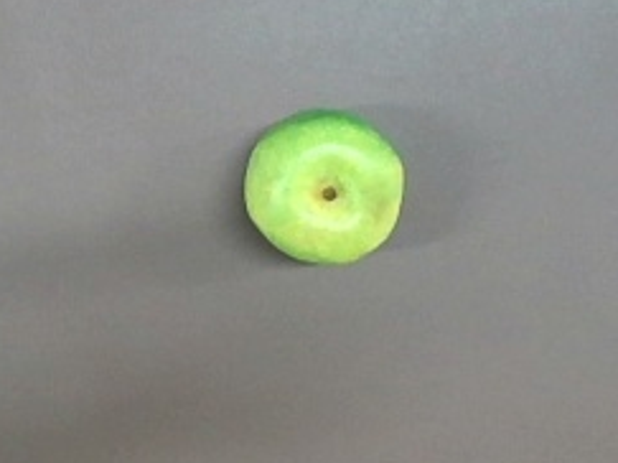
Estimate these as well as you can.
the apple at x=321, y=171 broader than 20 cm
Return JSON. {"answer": false}
